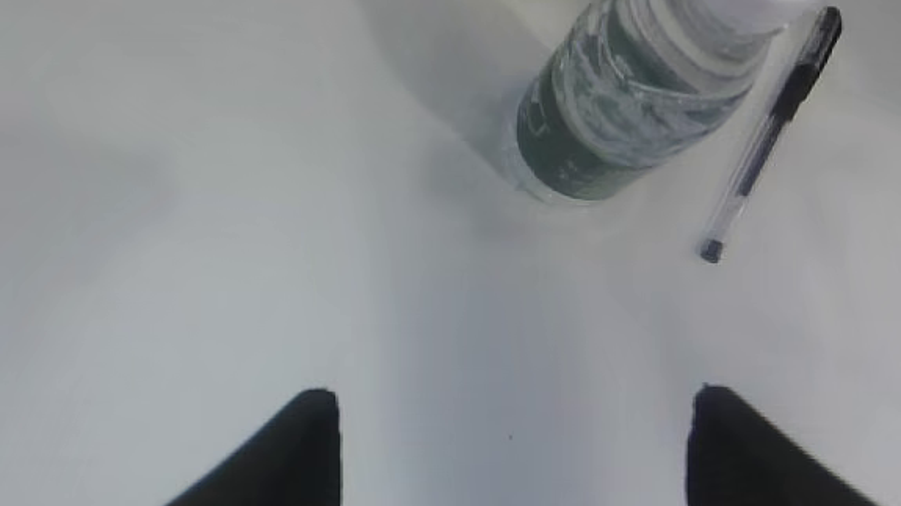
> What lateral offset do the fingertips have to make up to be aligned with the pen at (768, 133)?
12.8 centimetres to the right
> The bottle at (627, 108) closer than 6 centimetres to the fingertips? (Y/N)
N
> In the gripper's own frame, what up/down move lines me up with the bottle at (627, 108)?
2.4 centimetres up
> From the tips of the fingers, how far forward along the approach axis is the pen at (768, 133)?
around 27.7 centimetres
